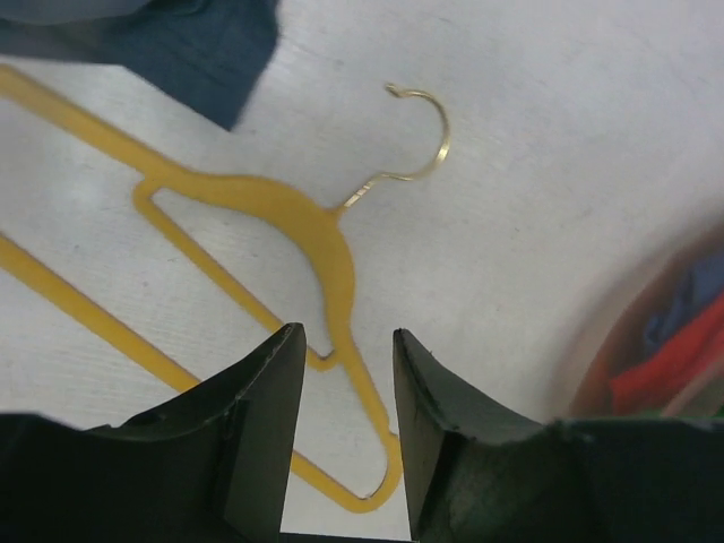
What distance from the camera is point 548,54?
240 millimetres

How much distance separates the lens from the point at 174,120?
20.9cm

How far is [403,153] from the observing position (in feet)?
0.80

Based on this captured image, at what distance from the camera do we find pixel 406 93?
9.07 inches

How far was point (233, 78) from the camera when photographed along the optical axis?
0.20 metres

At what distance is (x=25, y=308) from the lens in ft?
0.75

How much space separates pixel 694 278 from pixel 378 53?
25.9 centimetres

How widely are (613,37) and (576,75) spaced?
28 millimetres

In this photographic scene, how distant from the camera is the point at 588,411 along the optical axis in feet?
1.13

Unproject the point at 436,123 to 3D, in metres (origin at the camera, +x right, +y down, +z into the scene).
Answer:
(0.042, -0.083, 0.241)

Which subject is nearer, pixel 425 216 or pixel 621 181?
pixel 425 216

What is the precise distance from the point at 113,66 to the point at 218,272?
0.11 metres

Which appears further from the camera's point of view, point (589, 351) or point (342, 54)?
point (589, 351)

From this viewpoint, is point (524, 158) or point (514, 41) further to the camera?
point (524, 158)

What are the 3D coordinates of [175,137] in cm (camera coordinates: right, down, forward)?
(-8.8, -6.7, 21.2)

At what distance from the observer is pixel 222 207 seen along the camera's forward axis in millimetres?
231

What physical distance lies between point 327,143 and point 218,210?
0.07 meters
